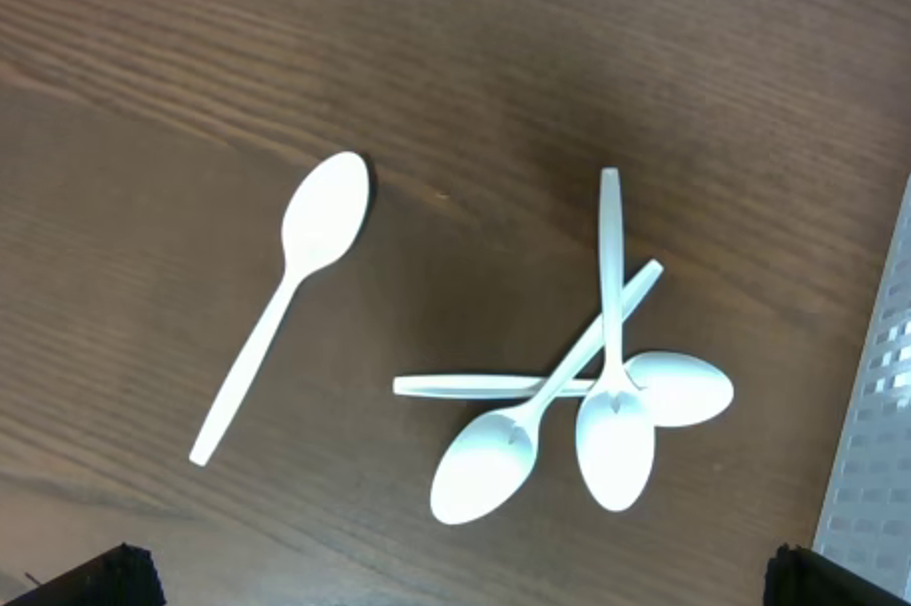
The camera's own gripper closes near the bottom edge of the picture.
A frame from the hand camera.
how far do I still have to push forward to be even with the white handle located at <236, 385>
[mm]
206 mm in the pointing direction.
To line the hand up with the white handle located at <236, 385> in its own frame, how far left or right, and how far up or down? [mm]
Aligning the claw with the white handle located at <236, 385> in the gripper frame takes 107 mm left and 81 mm down.
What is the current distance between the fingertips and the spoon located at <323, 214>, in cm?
25.8 cm from the fingertips.
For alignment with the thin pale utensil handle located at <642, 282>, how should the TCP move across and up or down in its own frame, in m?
It's 0.096 m right and 0.040 m down in the gripper's frame.
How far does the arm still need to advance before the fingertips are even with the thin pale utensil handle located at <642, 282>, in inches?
9.5 in from the fingertips.
